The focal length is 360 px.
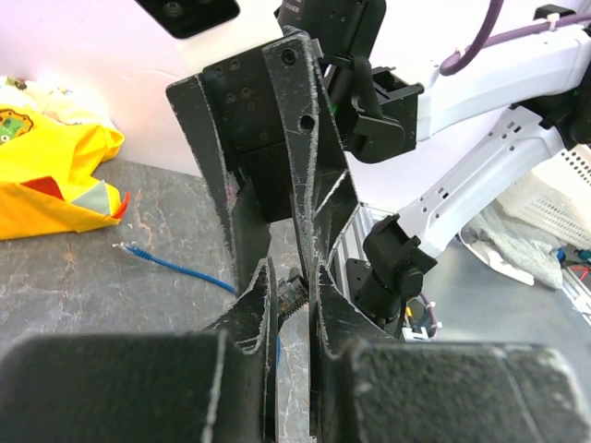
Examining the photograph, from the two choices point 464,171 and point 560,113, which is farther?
point 464,171

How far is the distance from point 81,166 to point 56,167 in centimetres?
8.3

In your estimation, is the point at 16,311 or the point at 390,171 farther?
the point at 390,171

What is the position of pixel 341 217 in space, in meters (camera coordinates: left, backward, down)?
(-0.023, -0.203, -0.003)

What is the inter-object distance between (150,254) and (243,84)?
0.392 m

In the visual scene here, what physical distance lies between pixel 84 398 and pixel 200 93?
17.1cm

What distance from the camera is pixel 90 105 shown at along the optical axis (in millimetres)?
666

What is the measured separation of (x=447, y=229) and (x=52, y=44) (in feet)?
2.276

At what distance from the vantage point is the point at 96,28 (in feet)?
1.940

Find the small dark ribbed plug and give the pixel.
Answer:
[291,297]

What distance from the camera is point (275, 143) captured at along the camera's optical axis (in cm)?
19.6

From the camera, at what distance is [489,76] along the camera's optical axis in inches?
12.25

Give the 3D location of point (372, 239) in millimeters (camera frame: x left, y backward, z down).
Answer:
(-95, -483, 22)

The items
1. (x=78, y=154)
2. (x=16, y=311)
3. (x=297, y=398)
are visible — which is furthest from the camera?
(x=78, y=154)

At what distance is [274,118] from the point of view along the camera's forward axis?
19.0 cm

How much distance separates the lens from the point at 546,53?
1.029 feet

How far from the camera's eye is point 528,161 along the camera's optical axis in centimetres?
39.5

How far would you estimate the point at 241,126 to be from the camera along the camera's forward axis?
193 mm
